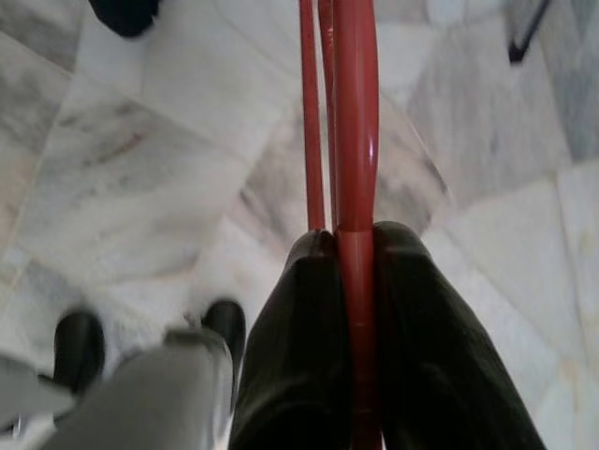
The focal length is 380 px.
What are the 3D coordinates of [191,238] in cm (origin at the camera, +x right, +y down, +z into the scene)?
(-18.6, 3.0, 64.3)

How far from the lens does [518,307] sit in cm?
68.4

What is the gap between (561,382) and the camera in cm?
68.8

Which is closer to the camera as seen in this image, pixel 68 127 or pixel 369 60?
pixel 369 60

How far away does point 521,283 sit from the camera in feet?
2.249

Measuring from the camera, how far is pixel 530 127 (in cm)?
69.6

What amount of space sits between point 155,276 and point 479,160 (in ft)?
1.984

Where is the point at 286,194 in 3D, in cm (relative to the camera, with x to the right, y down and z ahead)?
(-2.4, -4.5, 65.6)

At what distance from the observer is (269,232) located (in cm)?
65.1

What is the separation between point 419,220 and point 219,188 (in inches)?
13.98

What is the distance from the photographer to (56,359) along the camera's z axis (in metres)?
0.572

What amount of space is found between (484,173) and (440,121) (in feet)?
0.407

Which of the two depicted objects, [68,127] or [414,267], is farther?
[68,127]

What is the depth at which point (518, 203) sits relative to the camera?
0.689m

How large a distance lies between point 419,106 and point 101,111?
55.7 cm

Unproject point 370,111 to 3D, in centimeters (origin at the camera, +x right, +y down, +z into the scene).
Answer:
(1.3, -2.1, 7.2)

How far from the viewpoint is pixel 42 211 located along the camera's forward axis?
0.632m

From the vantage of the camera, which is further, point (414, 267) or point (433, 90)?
point (433, 90)

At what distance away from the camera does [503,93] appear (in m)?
0.696

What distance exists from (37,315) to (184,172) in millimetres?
337

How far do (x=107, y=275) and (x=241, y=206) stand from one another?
0.822ft
